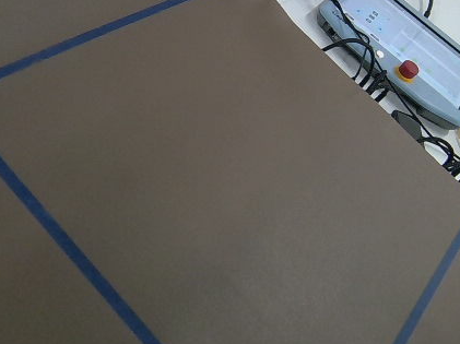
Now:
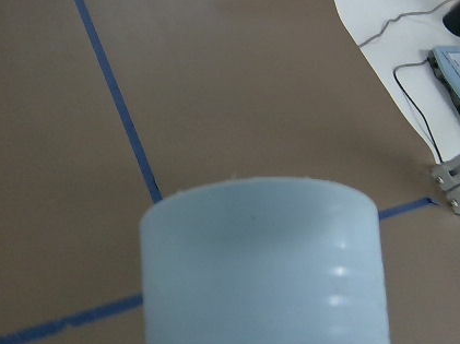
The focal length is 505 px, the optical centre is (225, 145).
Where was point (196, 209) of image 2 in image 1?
out of view
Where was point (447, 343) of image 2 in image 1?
[249, 100]
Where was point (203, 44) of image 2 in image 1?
out of view
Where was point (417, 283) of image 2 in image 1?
[212, 56]
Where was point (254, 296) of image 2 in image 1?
out of view
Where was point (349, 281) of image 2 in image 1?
out of view
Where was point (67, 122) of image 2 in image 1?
out of view
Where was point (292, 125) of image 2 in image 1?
out of view
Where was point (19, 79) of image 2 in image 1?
out of view
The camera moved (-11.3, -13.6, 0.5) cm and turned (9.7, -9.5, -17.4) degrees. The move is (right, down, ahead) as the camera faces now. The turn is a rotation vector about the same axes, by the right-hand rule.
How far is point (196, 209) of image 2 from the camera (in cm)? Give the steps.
In image 1: out of view, so can't triangulate
Depth ≈ 13.0 cm
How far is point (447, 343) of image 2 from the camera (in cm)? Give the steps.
In image 1: (249, 100)
Lens distortion: small
Without the rotation = (249, 100) rotated by (-9.7, 9.5, 17.4) degrees = (333, 207)
Disparity in y = 207 - 343 = -136 px
Pixels from centre = 207 - 145 = 62 px
Depth = (focal length × move down - pixels from centre × move ahead) / disparity = (505 × (-13.6) - 62 × 0.5) / (-136) = (-6868 - 31) / (-136) = -6899 / (-136) = 50.7 cm
